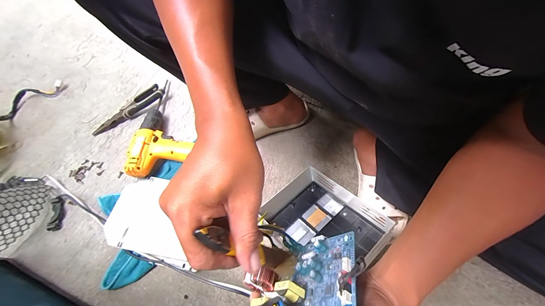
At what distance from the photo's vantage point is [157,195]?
0.543 metres

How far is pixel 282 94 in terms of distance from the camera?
54.3cm

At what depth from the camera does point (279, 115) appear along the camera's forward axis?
56.5cm

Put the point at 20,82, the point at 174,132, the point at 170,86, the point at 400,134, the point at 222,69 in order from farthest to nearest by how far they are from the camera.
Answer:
1. the point at 20,82
2. the point at 170,86
3. the point at 174,132
4. the point at 400,134
5. the point at 222,69

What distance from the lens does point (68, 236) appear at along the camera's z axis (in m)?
0.510

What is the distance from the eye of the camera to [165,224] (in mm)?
505

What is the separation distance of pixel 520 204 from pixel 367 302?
0.593 feet

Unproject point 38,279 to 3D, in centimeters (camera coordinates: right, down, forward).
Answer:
(-45.8, 24.7, 46.4)

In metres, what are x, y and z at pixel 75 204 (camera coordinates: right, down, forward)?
(-0.446, 0.117, 0.537)

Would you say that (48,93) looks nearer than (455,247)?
No

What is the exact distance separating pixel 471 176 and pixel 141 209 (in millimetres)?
576

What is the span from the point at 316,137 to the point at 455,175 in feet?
1.255

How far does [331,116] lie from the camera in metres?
0.677

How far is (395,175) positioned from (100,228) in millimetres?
637

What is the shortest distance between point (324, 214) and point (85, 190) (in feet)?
1.774

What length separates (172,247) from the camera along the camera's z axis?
48.3 centimetres

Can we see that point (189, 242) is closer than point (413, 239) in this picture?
Yes

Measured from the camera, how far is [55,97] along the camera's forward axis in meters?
0.774

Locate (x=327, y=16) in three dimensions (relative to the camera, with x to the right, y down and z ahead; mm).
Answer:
(47, -116, 201)

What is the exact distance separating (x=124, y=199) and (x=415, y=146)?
22.41 inches

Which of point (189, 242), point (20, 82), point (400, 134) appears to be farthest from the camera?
point (20, 82)

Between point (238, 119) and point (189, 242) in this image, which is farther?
point (238, 119)

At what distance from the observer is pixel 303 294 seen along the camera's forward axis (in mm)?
253
